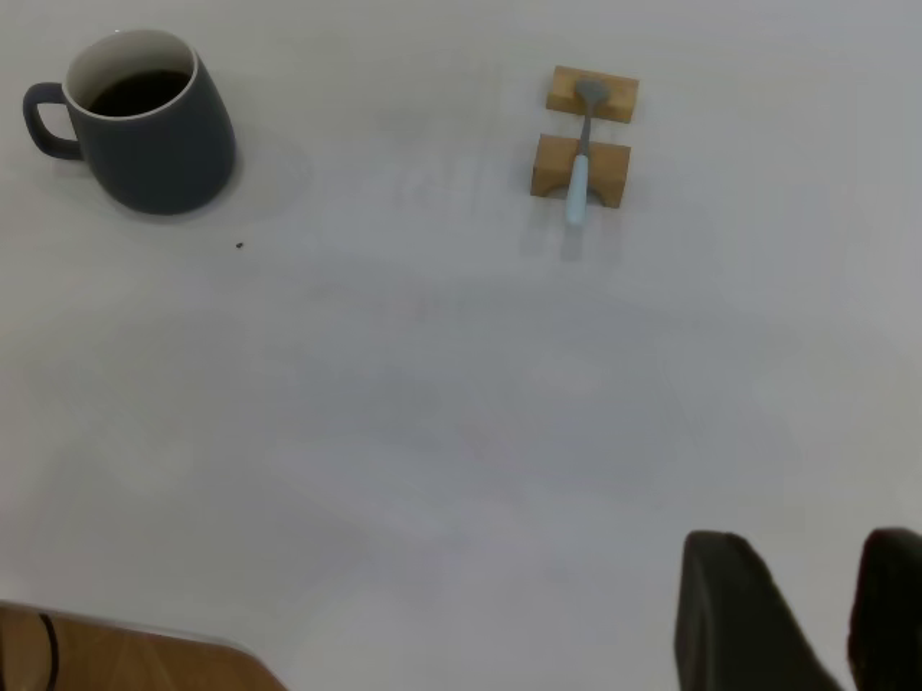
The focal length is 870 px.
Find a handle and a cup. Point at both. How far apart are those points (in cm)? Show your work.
Handle: at (581, 166), depth ≈ 55.4 cm
Cup: at (162, 159), depth ≈ 54.1 cm
Offset across the image ≈ 25.9 cm
Depth offset = 55.4 - 54.1 = 1.3 cm
Straight-line distance = √(offset across the image² + depth offset²) = √(25.9² + 1.3²) = 25.9 cm
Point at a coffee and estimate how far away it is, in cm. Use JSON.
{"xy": [139, 94], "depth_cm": 57.4}
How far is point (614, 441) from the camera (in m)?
0.504
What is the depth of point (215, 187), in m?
0.585
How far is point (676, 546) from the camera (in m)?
0.474
